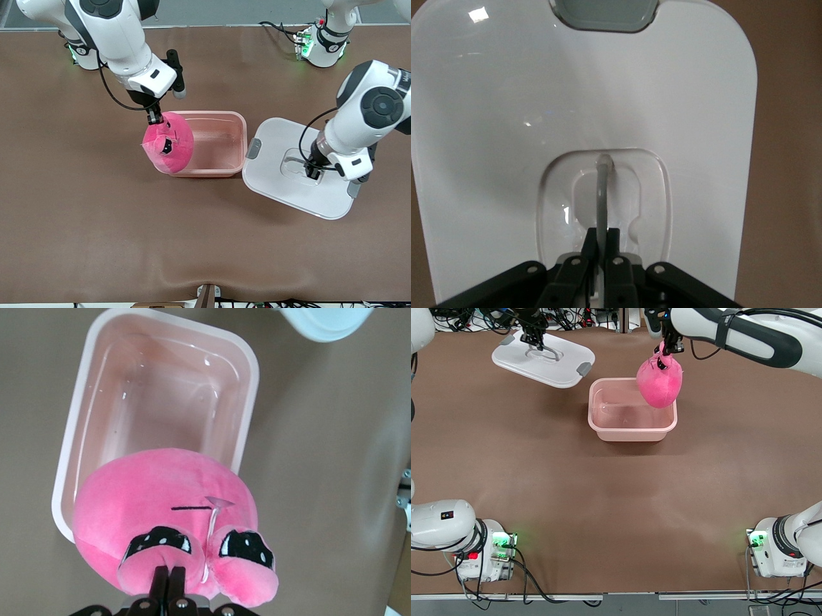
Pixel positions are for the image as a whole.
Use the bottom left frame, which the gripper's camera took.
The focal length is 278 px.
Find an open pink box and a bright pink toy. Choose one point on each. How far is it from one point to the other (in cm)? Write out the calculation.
Open pink box: at (166, 400), depth ≈ 50.3 cm
Bright pink toy: at (166, 509), depth ≈ 20.1 cm
Gap across the image ≈ 16.8 cm
Depth gap = 50.3 − 20.1 = 30.2 cm
Straight-line distance = √(gap across the image² + depth gap²) = √(16.8² + 30.2²) = 34.6 cm
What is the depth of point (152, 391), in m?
0.50
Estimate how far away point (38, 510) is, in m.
0.49
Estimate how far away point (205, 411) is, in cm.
51.0
